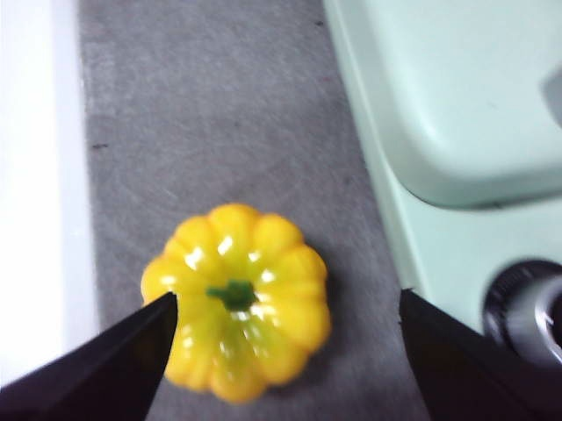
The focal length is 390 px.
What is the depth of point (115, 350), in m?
0.087
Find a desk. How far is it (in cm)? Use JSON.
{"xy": [219, 114], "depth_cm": 23.9}
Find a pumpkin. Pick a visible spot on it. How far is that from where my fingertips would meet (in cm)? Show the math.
Where the fingertips would meet: at (291, 304), depth ≈ 12.3 cm
Pumpkin: at (235, 298), depth ≈ 15.6 cm
Forward = object depth − fingertip depth = 15.6 − 12.3 = 3.3 cm
Right of the fingertips ≈ -2.2 cm
Down from the fingertips ≈ 0.6 cm
Straight-line distance = √(forward² + right² + down²) = √(3.3² + (-2.2)² + 0.6²) = 4.0 cm
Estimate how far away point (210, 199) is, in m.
0.221
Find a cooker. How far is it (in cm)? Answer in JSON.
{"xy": [524, 311], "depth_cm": 13.9}
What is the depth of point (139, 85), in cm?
24.3
